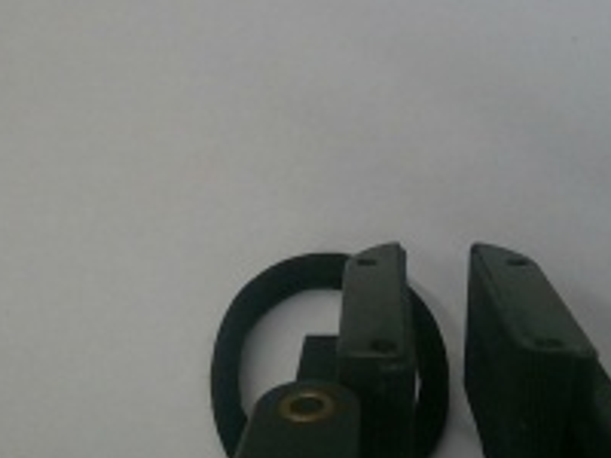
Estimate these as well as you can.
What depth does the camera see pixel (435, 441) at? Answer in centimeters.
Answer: 12.2 cm
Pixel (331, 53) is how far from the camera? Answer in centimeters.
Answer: 15.6 cm
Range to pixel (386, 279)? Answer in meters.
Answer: 0.088 m
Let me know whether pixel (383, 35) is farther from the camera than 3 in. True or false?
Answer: True
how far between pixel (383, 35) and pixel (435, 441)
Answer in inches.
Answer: 3.6 in
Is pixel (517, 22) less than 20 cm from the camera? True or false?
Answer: True
